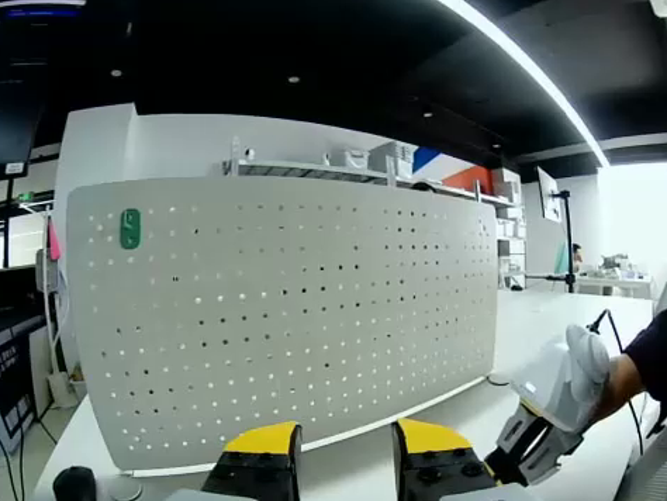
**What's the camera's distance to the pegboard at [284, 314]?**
It's roughly 353 mm from the lens.

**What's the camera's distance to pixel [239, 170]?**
It's roughly 2345 mm from the lens.

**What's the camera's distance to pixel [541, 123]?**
It's roughly 3251 mm from the lens.

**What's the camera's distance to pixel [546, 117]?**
It's roughly 3086 mm from the lens.

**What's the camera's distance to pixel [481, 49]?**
It's roughly 2091 mm from the lens.

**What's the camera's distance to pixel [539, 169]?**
It's roughly 1646 mm from the lens.

